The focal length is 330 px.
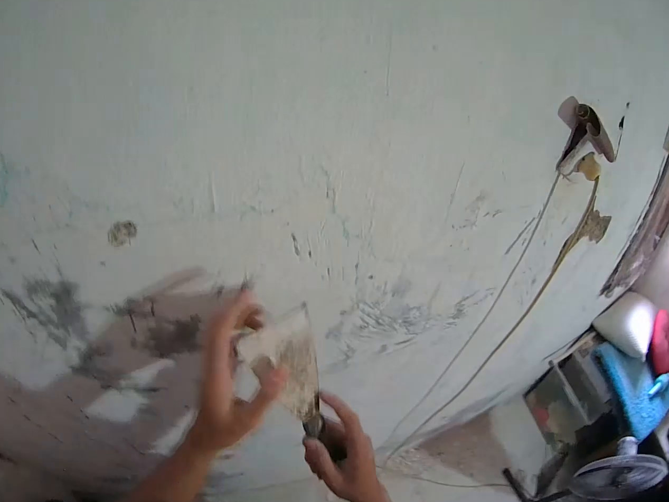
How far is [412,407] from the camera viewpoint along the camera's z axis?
777 millimetres

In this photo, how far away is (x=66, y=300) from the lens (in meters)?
0.24

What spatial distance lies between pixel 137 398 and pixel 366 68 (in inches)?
19.78

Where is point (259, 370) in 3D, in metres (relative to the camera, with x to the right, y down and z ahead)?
(-0.064, 0.105, 0.265)

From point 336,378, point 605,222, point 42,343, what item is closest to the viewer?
point 42,343

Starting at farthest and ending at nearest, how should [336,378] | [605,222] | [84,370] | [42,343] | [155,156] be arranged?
[605,222]
[336,378]
[84,370]
[42,343]
[155,156]

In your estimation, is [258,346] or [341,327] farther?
[341,327]

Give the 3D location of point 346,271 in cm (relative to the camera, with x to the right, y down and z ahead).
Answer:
(1.3, 2.1, 34.1)

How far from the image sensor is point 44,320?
0.24 meters

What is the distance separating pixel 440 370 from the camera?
2.162 feet

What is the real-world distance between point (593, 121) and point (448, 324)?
0.38m

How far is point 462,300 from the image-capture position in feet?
1.54

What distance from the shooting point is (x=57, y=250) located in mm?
204

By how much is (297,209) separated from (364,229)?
0.07 metres

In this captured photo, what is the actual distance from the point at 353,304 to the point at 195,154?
0.25 meters

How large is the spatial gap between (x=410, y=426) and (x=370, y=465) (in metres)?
0.71

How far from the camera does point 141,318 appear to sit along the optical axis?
0.29m

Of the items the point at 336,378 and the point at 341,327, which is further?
the point at 336,378

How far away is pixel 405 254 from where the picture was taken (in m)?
0.35

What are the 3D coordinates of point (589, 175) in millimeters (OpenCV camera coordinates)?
(360, -102, 340)

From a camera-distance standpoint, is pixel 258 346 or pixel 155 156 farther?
pixel 258 346

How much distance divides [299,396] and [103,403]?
0.34 m

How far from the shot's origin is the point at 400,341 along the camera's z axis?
0.48 meters
